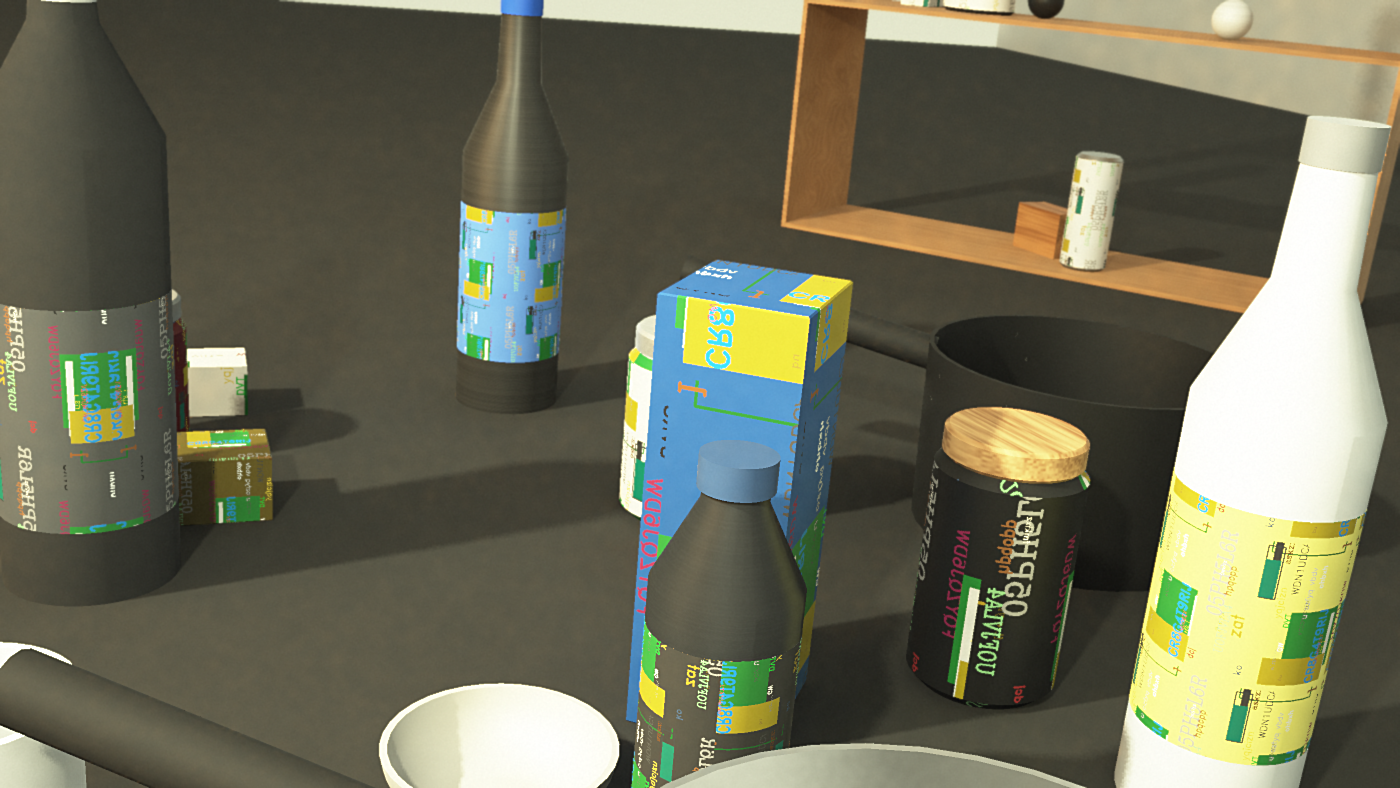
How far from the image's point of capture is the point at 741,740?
20.74 inches

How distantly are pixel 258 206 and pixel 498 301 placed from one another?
2.494 feet

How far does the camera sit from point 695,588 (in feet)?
1.687

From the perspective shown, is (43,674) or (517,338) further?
(517,338)

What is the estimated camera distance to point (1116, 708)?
0.711 meters

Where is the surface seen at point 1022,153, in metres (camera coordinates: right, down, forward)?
(0.601, -0.448, 2.663)

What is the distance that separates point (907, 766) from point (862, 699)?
0.258 metres

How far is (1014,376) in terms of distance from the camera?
3.281 ft

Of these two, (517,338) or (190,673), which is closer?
(190,673)

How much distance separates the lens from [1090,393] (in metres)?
1.000

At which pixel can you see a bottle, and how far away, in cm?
[1266, 502], 56.1 cm

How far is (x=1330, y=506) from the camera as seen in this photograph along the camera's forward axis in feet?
1.835

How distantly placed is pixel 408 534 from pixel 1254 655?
0.474m

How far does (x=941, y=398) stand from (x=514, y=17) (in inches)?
15.66

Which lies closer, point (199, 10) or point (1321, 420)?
point (1321, 420)

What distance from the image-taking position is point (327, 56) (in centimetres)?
328.3

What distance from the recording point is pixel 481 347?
104.0 centimetres

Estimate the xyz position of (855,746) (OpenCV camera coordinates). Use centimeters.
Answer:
(4.8, 10.9, 44.3)
